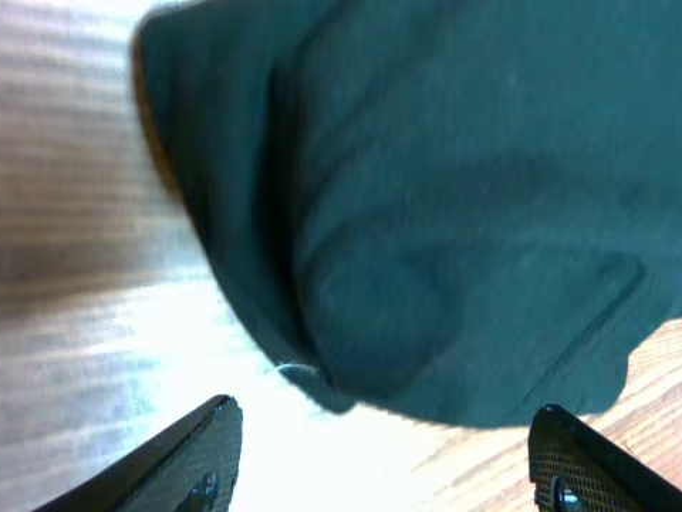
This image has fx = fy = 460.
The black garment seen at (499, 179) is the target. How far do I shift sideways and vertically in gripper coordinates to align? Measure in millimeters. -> right: 29mm; up: 38mm
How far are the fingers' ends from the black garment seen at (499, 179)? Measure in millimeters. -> 66mm
